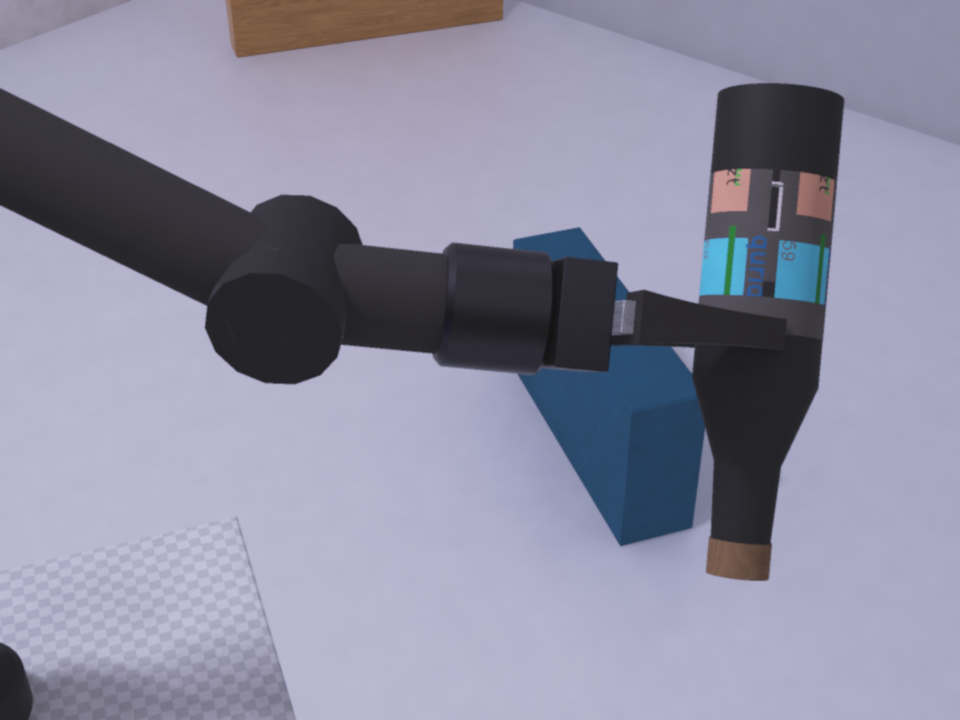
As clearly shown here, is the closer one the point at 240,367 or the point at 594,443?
the point at 240,367

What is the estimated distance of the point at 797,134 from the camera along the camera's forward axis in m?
0.624

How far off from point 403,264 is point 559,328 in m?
0.076

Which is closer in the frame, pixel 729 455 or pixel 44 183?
pixel 44 183

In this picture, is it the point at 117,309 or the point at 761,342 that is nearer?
the point at 761,342

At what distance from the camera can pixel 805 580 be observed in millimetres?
1945

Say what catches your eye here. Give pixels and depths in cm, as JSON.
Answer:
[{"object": "bottle", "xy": [770, 279], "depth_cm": 62.3}]

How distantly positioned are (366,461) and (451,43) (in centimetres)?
158.3

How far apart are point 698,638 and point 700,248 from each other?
99.8 cm

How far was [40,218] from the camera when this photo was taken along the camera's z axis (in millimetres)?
595

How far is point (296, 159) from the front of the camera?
115.48 inches

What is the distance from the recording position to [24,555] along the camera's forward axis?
1987mm

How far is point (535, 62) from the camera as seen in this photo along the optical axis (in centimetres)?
331.9

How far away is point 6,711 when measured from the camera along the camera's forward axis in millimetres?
856

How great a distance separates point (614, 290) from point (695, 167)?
2361 millimetres

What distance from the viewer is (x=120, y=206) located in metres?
0.587

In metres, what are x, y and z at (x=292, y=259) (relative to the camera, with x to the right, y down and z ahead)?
(-0.081, -0.043, 0.585)

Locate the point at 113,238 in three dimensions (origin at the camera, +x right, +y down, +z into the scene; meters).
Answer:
(-0.160, -0.053, 0.591)
